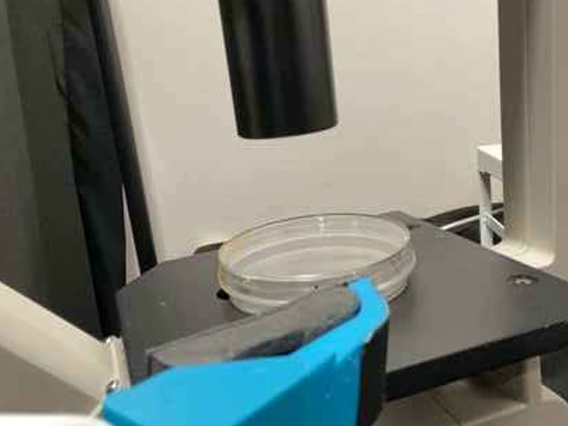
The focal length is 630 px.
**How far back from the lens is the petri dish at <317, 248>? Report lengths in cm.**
30.5cm

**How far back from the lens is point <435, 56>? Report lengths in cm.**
103.0cm

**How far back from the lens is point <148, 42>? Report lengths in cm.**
98.5cm

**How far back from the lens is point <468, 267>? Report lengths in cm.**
30.5cm

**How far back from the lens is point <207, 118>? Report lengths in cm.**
102.4cm

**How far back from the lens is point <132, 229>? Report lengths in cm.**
103.4cm

